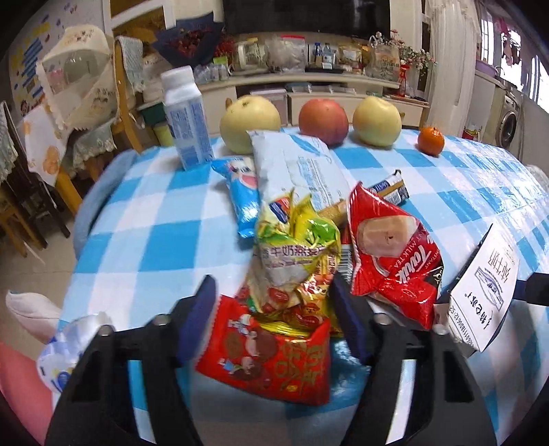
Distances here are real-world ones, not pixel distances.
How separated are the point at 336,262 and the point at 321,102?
9.31 inches

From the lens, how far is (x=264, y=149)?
0.18 metres

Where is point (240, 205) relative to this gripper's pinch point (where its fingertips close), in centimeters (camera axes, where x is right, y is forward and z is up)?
(-2.5, 4.0, 5.0)

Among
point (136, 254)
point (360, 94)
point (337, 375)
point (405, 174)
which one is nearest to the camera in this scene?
point (337, 375)

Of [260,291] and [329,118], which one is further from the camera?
[329,118]

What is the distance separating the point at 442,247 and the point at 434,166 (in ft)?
0.57

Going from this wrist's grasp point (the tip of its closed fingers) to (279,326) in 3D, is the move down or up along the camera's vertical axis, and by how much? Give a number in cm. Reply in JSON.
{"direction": "down", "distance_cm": 1.9}

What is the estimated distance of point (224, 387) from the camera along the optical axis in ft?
0.31

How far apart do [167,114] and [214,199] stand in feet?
0.41

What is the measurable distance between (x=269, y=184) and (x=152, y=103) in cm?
133.5

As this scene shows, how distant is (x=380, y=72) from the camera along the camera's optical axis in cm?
100.3

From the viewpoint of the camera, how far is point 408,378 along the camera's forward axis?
0.08 m

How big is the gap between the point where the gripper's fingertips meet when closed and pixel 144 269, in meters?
0.11

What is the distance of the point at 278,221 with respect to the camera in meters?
0.11

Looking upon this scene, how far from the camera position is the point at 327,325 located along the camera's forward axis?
0.10m

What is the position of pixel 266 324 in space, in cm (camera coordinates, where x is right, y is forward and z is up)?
(-0.2, 10.2, -5.2)

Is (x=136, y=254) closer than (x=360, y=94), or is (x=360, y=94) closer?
(x=136, y=254)

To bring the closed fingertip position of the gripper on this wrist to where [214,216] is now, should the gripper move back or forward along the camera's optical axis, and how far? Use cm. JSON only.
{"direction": "forward", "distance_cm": 6.4}

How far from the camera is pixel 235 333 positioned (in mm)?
102

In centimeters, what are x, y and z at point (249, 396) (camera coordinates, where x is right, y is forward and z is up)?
(-1.2, 9.1, -9.9)

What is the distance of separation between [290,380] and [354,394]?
0.04 metres

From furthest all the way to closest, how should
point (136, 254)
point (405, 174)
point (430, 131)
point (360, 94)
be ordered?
point (360, 94)
point (430, 131)
point (405, 174)
point (136, 254)

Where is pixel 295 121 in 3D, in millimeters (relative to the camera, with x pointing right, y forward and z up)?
(152, 1181, 627)

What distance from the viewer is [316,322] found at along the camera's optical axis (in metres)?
0.10

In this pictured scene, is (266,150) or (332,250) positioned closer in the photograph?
(332,250)

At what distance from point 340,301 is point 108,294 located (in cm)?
18.4

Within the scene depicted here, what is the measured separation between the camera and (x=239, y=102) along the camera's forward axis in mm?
239
